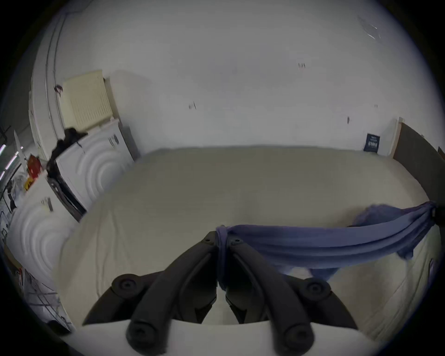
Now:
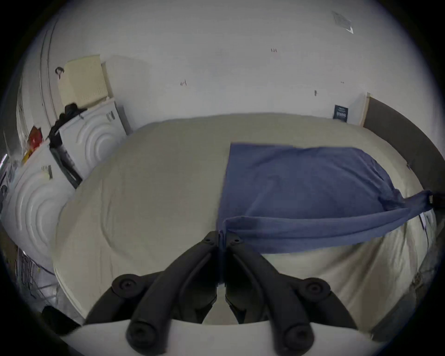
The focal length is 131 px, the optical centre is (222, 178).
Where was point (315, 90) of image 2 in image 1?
[348, 116]
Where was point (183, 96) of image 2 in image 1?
[193, 122]
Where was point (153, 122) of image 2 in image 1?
[160, 149]
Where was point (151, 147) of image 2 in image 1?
[148, 199]
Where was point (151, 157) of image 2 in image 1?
[144, 218]
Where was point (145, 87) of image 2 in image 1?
[150, 109]
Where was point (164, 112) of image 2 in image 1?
[172, 139]
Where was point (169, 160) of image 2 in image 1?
[163, 233]
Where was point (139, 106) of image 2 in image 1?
[145, 130]
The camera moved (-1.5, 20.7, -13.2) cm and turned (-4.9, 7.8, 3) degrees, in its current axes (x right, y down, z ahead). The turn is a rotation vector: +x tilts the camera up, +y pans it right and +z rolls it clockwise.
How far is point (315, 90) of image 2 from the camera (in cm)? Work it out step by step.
In image 1: (348, 116)
Lens distortion: too large to triangulate
Depth by eye ≈ 67.7 cm
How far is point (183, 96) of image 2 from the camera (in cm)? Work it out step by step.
In image 1: (193, 122)
Lens distortion: too large to triangulate
Depth by eye ≈ 83.5 cm
